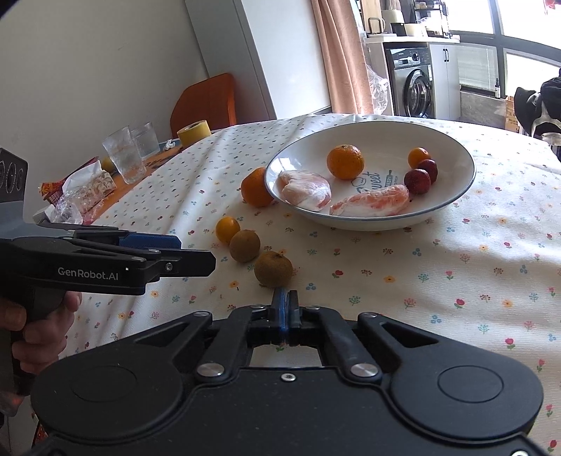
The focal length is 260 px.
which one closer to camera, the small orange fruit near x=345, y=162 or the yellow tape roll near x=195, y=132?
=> small orange fruit
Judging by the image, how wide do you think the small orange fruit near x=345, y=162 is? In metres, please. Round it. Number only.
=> 0.04
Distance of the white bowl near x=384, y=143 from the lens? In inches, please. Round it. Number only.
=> 11
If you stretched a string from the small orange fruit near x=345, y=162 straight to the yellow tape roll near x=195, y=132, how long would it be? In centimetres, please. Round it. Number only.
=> 45
